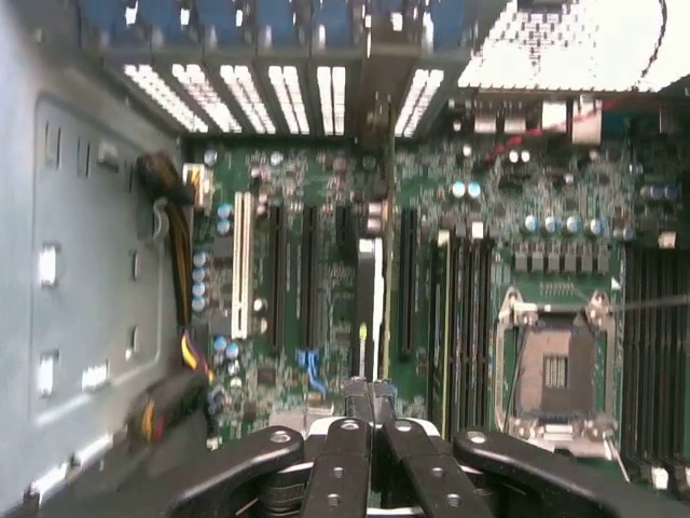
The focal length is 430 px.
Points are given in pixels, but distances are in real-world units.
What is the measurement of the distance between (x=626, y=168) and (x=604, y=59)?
0.097 metres

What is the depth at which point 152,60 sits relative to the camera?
6.61 inches

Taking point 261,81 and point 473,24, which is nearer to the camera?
point 473,24

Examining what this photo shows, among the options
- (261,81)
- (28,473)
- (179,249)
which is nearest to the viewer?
(28,473)

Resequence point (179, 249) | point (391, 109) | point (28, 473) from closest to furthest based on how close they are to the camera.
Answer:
point (28, 473)
point (391, 109)
point (179, 249)

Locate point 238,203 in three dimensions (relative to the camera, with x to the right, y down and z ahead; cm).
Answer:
(-6.3, -3.7, 25.6)

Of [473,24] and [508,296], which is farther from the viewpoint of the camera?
[508,296]

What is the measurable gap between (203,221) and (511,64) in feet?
0.646

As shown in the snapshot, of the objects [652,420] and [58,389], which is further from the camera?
[652,420]

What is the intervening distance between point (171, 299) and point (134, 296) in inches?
1.75

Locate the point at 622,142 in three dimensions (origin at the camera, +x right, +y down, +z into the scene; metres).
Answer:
(0.180, -0.078, 0.271)

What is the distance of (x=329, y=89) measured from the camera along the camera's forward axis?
19.3cm

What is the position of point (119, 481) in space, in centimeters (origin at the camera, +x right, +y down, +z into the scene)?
(-8.5, 8.2, 15.8)

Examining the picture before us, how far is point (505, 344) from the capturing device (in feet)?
0.878

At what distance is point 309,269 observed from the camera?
0.877 ft

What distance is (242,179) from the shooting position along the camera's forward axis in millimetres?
269

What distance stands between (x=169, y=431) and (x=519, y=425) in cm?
20.4

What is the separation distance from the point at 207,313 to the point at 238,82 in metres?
0.143

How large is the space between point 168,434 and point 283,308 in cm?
9.5

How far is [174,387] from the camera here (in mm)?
206

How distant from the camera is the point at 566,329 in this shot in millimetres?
267

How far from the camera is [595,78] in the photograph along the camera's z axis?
221mm

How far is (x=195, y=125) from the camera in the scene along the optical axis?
9.74 inches
